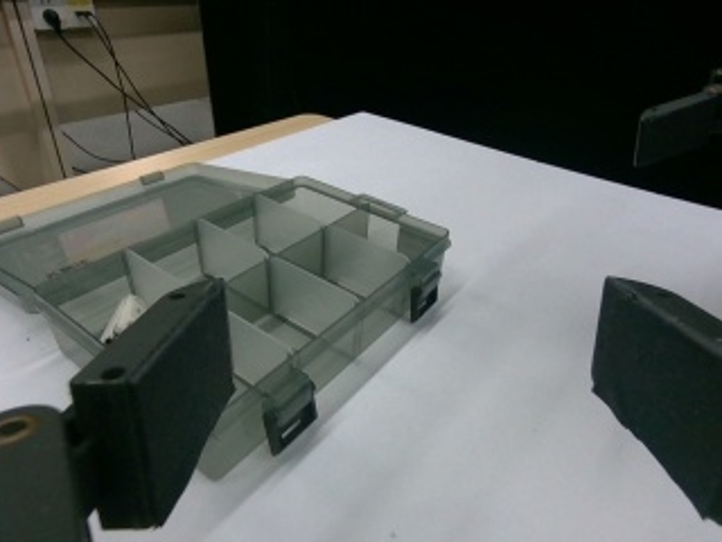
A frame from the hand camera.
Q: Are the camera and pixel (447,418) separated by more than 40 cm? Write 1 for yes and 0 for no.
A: 0
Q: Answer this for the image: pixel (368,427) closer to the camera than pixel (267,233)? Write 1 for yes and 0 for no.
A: 1
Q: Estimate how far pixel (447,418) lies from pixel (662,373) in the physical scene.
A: about 17.4 cm
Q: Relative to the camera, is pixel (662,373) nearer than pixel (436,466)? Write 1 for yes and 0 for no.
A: 1
